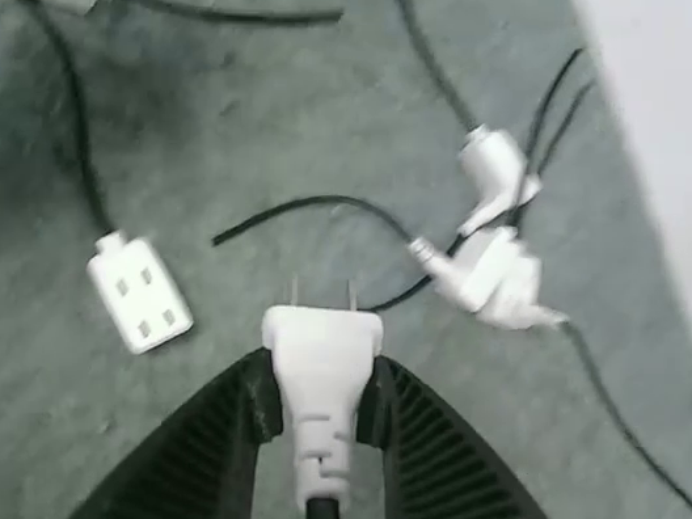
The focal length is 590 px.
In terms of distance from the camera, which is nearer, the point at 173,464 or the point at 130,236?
the point at 173,464

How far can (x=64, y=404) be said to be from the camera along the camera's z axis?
0.926ft

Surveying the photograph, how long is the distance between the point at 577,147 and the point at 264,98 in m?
0.248

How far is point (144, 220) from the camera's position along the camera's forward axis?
0.308m

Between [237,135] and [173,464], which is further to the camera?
[237,135]

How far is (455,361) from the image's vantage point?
382 millimetres

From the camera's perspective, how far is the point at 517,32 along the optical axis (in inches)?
17.44

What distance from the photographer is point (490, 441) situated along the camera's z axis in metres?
0.387

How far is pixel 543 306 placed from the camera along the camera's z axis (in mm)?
420

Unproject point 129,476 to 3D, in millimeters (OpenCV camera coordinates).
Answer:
(-33, 33, 91)

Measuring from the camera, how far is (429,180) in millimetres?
389

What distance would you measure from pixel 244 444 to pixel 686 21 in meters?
0.486

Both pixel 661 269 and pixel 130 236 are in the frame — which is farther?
pixel 661 269

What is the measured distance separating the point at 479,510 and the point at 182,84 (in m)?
0.293

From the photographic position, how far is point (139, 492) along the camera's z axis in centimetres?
8.8

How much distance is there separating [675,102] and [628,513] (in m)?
0.314

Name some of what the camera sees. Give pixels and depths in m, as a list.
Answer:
- outlet socket [139, 294]: 0.287 m
- plug [323, 357]: 0.129 m

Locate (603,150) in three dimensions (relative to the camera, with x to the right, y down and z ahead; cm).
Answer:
(20.1, -8.5, 46.9)
